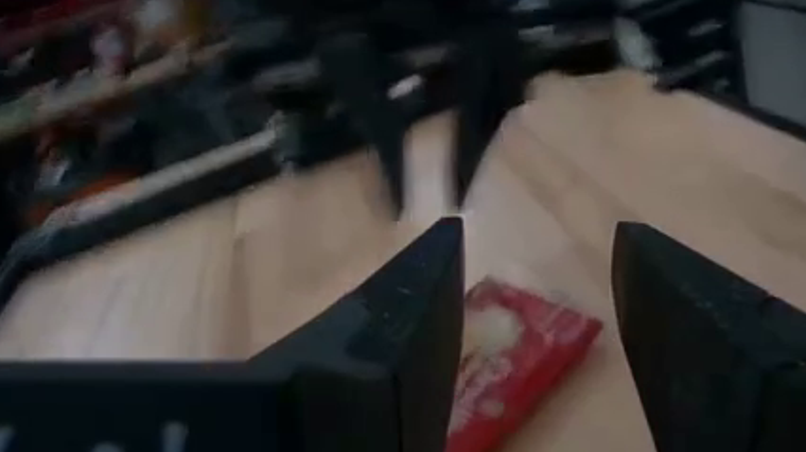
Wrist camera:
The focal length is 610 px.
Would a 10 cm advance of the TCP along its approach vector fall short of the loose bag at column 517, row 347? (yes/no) Yes
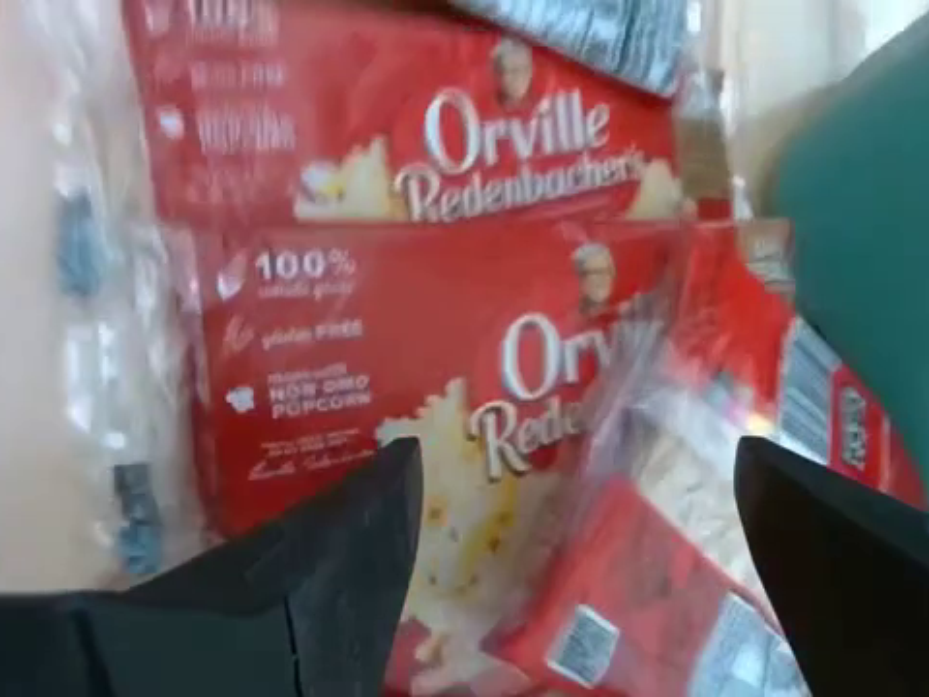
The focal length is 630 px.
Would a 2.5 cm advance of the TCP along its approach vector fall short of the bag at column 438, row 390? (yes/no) No
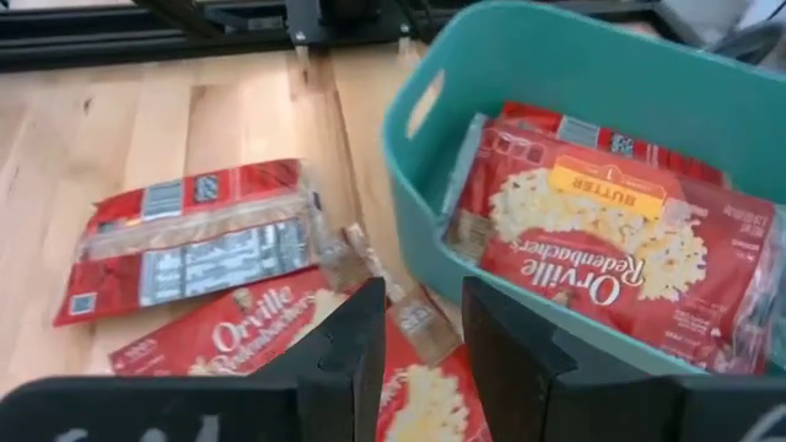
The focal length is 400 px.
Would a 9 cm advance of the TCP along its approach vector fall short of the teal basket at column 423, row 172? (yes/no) Yes
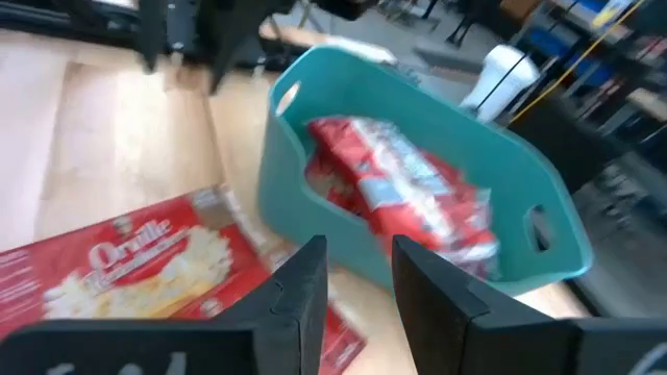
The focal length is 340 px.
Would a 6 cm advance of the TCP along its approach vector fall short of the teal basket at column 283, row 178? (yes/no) Yes
